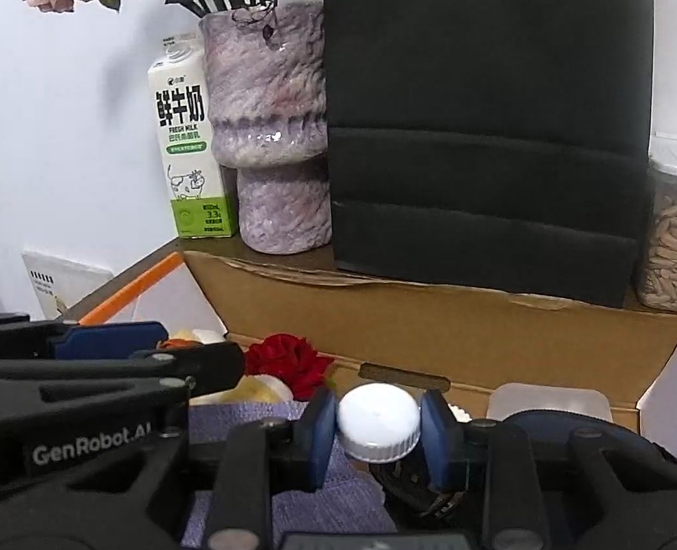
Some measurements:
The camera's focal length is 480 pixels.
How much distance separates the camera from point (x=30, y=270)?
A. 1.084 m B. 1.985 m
A. 1.084 m
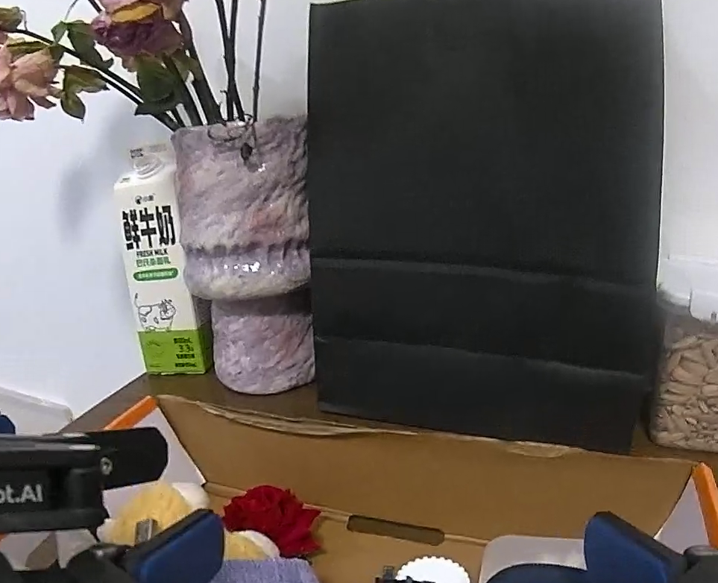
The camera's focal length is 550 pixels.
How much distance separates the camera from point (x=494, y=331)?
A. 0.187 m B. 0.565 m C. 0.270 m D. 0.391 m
D. 0.391 m
